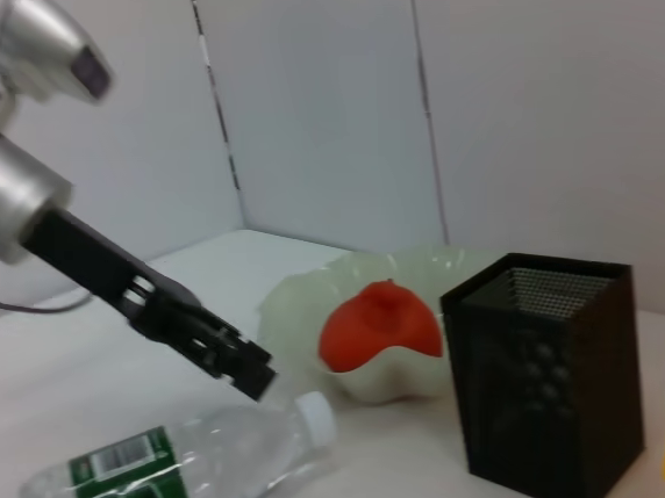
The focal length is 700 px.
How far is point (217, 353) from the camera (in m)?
0.412
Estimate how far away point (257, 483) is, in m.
0.427
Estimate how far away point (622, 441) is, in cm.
37.0
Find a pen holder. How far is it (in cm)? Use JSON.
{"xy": [543, 340], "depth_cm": 33.8}
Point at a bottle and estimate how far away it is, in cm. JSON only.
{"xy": [207, 468], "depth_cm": 40.8}
